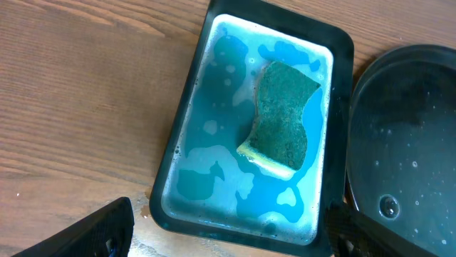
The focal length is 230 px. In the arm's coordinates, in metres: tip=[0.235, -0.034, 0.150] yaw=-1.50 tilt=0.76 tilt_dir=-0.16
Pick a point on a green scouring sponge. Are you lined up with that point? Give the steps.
Green scouring sponge: pixel (273, 147)
Where the gripper would land, going straight down: (197, 200)
Gap right in the picture ~ 0.074 m
Gap up in the picture ~ 0.054 m
Picture right, in the arm's axes = (cos(yaw), sin(yaw)) = (cos(-1.50), sin(-1.50)) = (0.071, -0.997)
Picture up, in the arm's axes = (-sin(yaw), cos(yaw)) = (0.997, 0.071)
Move = gap right * picture right + gap up * picture up = 0.074 * (0.071, -0.997) + 0.054 * (0.997, 0.071) = (0.059, -0.070) m
New position = tip + move = (0.235, -0.034) + (0.059, -0.070) = (0.294, -0.104) m
Distance to move = sqrt(0.059**2 + (-0.070)**2) = 0.092 m
Lined up (within 0.02 m)? 0.092 >= 0.02, so no
